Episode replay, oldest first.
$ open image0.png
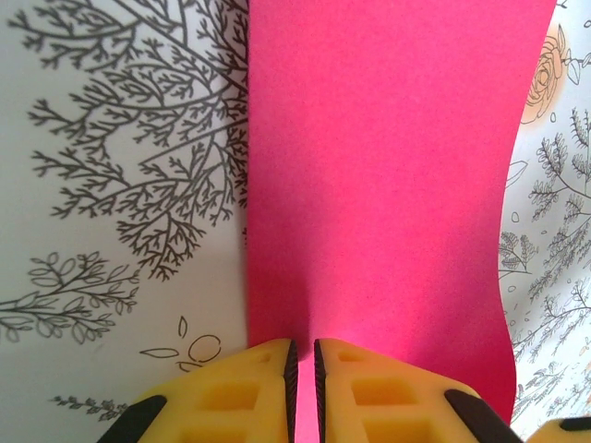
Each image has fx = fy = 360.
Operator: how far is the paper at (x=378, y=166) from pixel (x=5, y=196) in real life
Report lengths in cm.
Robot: 7.3 cm
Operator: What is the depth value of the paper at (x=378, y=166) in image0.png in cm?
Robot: 8.8 cm
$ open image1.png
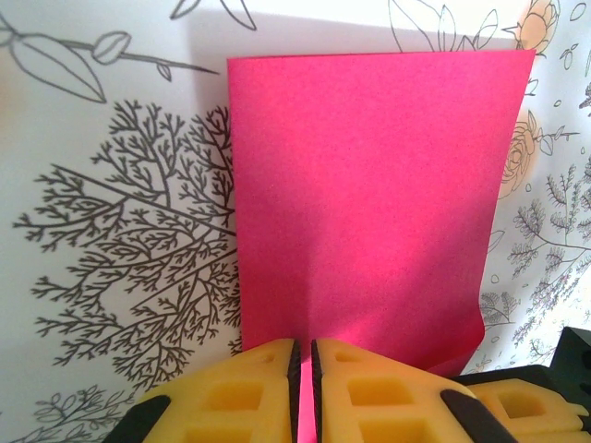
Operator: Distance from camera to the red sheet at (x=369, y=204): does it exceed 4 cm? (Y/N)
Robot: Y
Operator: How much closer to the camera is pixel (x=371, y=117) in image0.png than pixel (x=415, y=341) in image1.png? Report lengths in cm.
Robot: 4.1 cm
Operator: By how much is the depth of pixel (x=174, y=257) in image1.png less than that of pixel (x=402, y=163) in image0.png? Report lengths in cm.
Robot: 2.3 cm
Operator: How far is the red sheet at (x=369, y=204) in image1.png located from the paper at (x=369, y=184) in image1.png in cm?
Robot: 0.5 cm
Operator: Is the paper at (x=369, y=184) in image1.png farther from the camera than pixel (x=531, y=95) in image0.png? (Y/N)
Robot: N
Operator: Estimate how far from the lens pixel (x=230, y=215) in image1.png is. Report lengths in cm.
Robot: 7.2 cm
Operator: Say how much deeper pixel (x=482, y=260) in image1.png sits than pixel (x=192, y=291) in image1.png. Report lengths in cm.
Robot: 5.5 cm
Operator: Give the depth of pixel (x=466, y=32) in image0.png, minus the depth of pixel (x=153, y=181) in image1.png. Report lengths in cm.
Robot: 2.7 cm
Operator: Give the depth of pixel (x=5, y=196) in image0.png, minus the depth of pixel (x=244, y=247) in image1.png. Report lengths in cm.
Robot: -2.3 cm
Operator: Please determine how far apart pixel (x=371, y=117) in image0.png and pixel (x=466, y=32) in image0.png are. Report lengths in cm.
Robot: 3.5 cm
